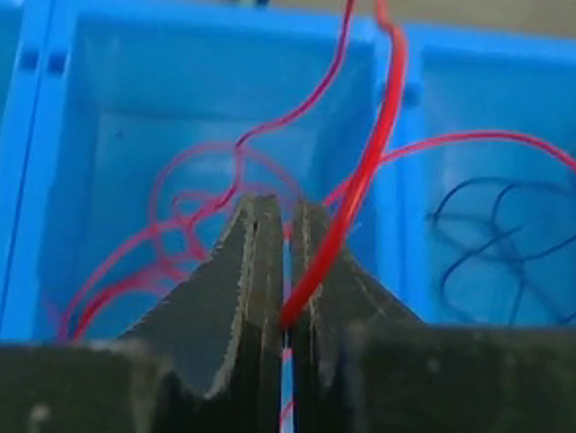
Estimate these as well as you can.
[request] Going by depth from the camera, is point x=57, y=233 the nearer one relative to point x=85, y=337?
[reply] yes
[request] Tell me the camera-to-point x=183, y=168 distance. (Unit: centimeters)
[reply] It's about 42.3 centimeters away.
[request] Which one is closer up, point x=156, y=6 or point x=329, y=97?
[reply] Point x=156, y=6 is closest.
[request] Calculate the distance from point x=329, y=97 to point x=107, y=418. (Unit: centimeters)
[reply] That's roughly 36.5 centimeters.
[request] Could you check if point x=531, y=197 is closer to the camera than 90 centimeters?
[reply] yes
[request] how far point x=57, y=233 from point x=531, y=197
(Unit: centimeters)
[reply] About 26.2 centimeters apart.
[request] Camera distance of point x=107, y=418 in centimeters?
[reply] I'd say 3.4 centimeters.
